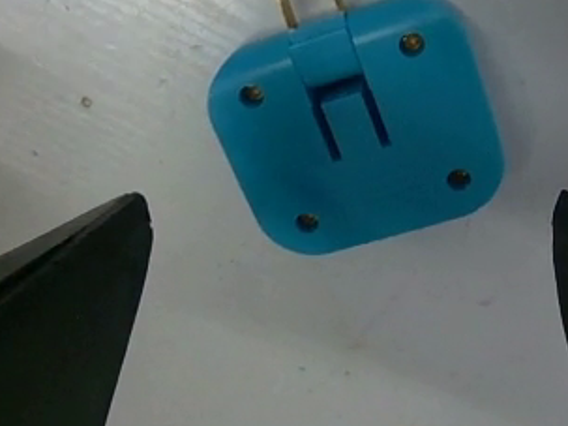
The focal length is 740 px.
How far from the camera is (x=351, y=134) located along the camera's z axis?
176 millimetres

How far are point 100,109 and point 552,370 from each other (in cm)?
15.0

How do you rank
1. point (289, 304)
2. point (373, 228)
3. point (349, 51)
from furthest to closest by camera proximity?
point (289, 304) > point (373, 228) > point (349, 51)

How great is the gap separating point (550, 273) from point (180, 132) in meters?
0.109

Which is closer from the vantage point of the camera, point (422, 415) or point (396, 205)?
point (396, 205)

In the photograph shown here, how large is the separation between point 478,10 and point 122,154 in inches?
4.05

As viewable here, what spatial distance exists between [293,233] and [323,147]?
0.026 meters

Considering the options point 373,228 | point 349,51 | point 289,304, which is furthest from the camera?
point 289,304

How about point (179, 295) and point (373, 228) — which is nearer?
point (373, 228)

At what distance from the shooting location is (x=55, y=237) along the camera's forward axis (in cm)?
12.7

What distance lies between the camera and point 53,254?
4.61 inches

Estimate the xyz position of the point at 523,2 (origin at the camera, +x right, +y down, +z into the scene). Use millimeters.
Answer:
(57, -50, 167)

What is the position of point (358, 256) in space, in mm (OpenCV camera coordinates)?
(22, 12, 211)

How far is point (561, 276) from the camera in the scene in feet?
0.452

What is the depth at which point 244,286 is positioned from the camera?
22.2cm

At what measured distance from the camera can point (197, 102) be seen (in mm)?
195

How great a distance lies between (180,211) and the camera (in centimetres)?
21.3

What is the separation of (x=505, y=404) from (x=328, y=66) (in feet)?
0.408

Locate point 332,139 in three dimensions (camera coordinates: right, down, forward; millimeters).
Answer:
(12, -18, 181)

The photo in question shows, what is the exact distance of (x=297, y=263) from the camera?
0.215 m

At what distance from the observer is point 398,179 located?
180 mm

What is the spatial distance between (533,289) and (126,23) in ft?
0.433

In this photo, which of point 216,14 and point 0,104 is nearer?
point 216,14
